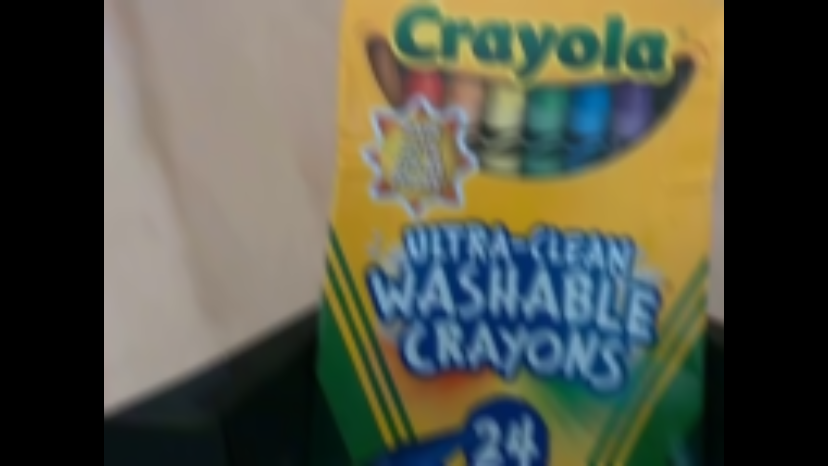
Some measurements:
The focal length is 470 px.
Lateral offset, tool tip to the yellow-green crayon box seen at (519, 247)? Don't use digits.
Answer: Two millimetres to the right.
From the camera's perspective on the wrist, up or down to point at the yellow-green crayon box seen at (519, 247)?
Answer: Up.
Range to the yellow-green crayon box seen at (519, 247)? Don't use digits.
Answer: Eighty millimetres.
